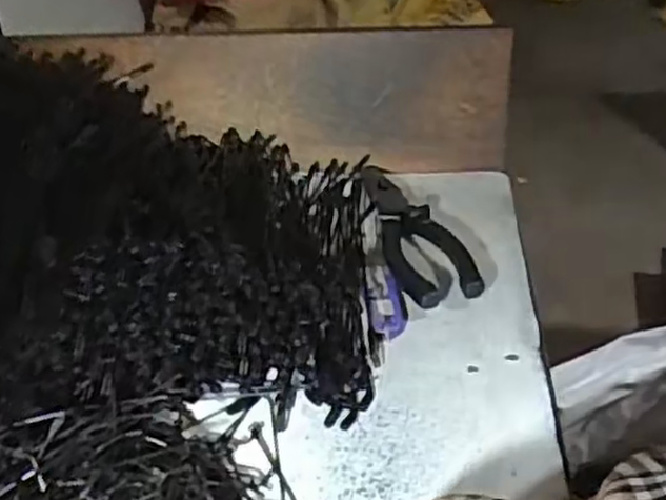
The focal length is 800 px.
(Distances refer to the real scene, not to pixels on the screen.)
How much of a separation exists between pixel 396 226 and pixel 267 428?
18.1 cm

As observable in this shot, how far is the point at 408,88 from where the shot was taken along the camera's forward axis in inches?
23.09

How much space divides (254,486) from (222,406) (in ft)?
0.19

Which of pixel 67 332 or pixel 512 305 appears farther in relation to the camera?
pixel 512 305

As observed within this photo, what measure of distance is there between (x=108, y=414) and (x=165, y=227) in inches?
4.48

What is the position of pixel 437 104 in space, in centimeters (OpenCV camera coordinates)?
(7.8, -10.8, 59.2)

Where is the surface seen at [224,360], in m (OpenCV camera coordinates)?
(-0.054, 0.056, 0.415)

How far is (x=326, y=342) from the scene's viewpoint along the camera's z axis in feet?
1.44

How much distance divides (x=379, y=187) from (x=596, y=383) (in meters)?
0.35

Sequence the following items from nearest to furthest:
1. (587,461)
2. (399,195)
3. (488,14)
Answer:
(399,195)
(587,461)
(488,14)

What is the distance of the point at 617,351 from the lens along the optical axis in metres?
0.80

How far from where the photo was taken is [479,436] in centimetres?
39.5

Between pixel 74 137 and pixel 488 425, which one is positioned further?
pixel 74 137

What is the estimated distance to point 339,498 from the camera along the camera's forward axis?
37.5cm

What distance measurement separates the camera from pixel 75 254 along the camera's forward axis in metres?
0.41

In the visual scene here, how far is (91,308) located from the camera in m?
0.40

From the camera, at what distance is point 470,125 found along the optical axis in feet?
1.97

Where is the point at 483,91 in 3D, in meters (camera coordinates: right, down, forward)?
(0.111, -0.117, 0.580)

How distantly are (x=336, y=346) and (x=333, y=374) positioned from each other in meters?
0.02

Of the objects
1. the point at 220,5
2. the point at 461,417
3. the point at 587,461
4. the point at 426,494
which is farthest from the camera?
the point at 220,5

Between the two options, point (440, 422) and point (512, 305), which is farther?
point (512, 305)

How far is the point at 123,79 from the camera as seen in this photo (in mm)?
592

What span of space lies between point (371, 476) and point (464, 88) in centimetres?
31.1
